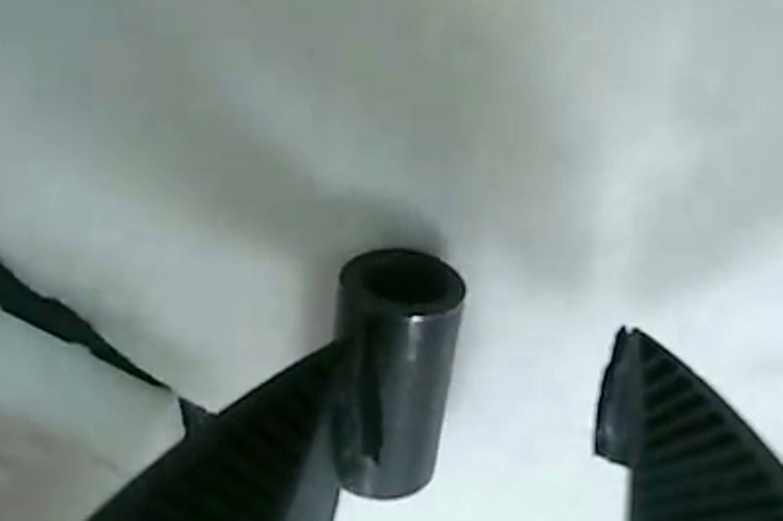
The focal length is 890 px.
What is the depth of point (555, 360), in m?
0.139
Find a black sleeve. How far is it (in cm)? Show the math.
Pixel: (403, 370)
Endpoints: (343, 370), (451, 380)
Size in the image = sqrt((451 - 343)^2 + (380 - 370)^2) = 108 px
Physical size ≈ 1.6 cm
Depth = focal length * physical size / size in the image = 890 * 1.6 / 108 = 13.2 cm
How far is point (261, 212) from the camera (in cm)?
13.1
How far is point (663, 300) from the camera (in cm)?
13.1
